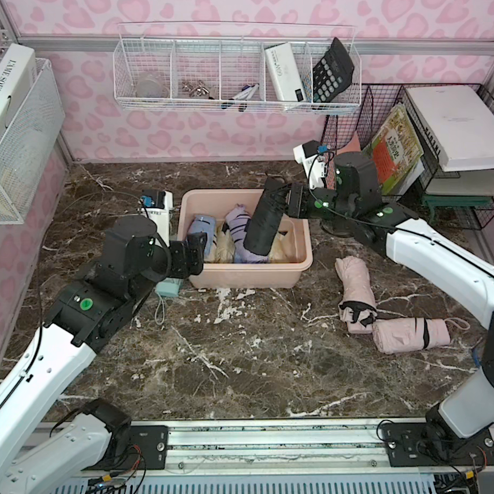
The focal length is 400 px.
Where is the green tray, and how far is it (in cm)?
(443, 190), 94.1 cm
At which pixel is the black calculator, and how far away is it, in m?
(329, 76), 0.939 m
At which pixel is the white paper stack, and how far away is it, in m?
(462, 131), 0.953 m
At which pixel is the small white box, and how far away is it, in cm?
(284, 72), 93.1 cm
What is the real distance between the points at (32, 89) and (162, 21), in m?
0.33
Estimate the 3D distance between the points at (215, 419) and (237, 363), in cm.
11.3
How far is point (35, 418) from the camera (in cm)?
43.9
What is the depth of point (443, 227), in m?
1.07
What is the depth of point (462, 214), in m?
1.10
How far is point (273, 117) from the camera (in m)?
1.16
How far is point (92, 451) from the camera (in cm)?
60.5
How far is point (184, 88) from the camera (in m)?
1.02
